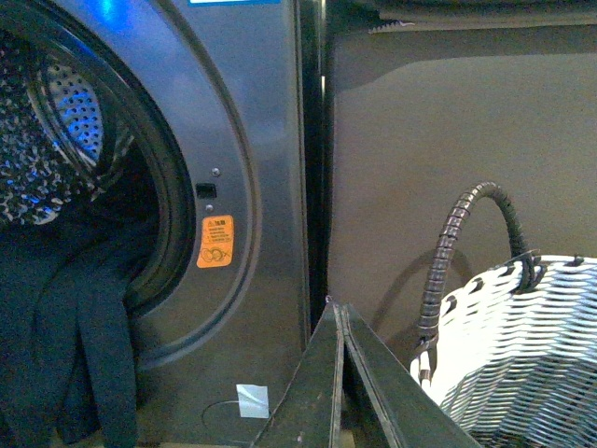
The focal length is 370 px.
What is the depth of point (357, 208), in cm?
36.7
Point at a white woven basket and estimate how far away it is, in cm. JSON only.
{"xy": [522, 346], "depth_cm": 36.0}
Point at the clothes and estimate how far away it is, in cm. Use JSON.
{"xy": [85, 337], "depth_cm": 43.2}
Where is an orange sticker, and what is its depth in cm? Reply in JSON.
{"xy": [215, 241], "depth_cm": 37.3}
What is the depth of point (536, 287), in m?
0.314
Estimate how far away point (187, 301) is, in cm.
42.0
